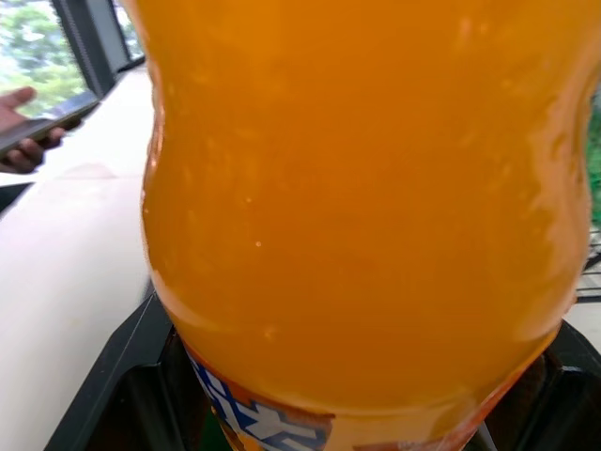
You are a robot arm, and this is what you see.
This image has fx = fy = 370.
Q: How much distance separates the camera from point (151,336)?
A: Approximately 63 mm.
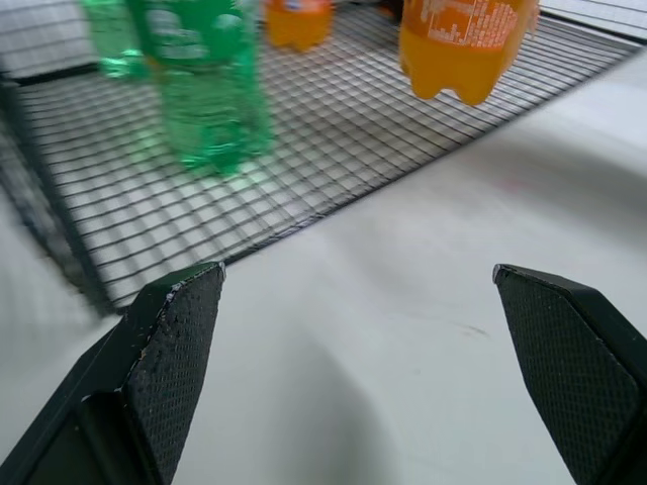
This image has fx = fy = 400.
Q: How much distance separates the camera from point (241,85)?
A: Approximately 205 mm.
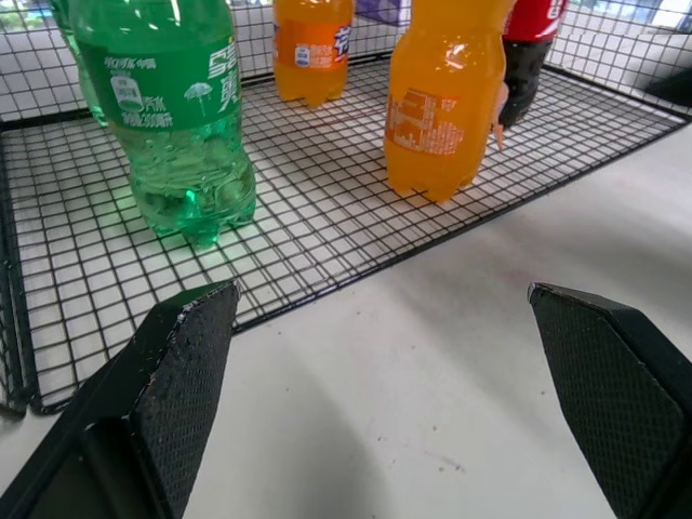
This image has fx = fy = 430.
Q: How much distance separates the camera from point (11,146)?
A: Approximately 298 mm.
